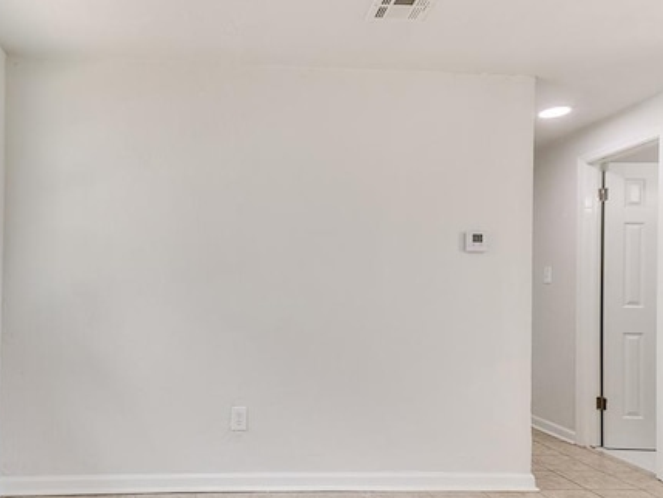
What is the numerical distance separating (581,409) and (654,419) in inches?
21.1

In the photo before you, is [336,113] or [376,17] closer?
[376,17]

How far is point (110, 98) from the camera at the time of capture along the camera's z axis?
2.71 metres

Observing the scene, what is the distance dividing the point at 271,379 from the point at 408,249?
104 cm

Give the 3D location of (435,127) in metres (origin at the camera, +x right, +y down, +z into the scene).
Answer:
(0.56, -0.66, 3.00)

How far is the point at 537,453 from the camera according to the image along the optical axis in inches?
140

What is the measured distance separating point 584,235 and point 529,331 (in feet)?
4.04

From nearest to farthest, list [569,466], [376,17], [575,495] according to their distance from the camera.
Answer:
[376,17]
[575,495]
[569,466]

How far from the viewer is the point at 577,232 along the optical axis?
3.95 meters

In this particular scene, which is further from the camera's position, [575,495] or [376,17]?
[575,495]

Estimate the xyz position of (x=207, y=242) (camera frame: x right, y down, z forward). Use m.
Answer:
(-0.67, -0.03, 2.74)

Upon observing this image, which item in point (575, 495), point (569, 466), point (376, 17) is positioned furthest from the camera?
point (569, 466)

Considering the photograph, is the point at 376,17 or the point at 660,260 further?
the point at 660,260

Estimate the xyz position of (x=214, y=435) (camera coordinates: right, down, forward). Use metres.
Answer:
(-0.63, 1.00, 2.67)

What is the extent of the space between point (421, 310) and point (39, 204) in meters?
2.12

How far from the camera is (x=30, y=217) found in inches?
102

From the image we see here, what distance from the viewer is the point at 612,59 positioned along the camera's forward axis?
287 cm

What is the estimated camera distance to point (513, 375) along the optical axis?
9.72ft

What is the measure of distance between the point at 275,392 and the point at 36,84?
205 cm

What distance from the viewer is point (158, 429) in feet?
8.61

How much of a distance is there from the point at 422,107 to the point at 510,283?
1.09 metres

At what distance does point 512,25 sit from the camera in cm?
249

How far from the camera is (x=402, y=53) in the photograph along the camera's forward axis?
9.02 feet
